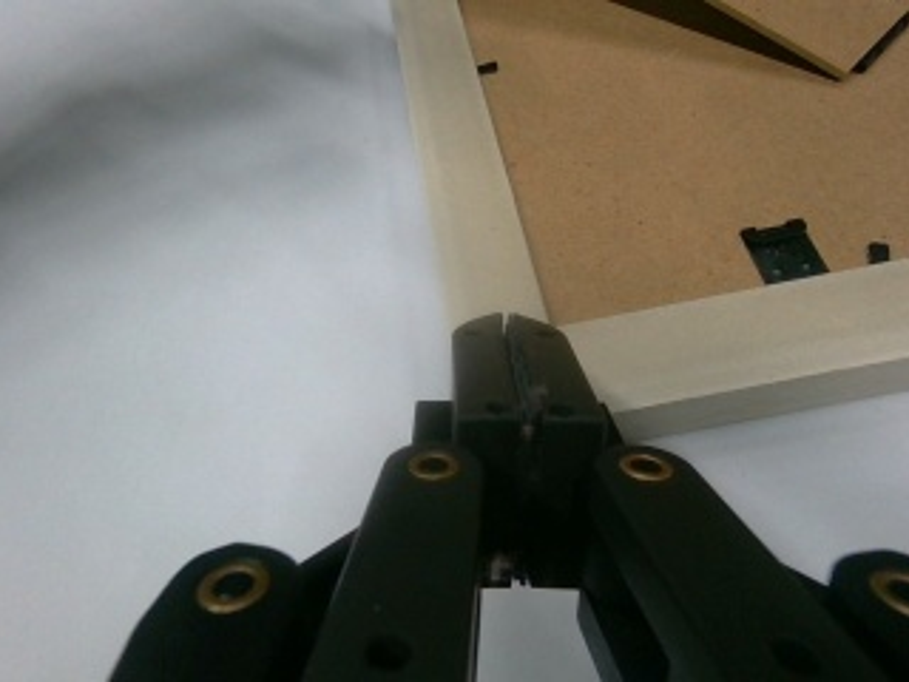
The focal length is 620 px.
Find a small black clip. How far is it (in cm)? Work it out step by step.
Pixel: (782, 251)
Edges: (750, 258), (814, 245)
Span in the image = √((814 - 750)² + (258 - 245)²) = 65 px
Physical span ≈ 1.6 cm
Depth = focal length · physical span / span in the image = 620 · 1.6 / 65 = 15.3 cm
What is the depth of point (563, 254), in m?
0.164
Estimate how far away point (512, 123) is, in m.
0.195
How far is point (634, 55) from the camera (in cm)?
20.3
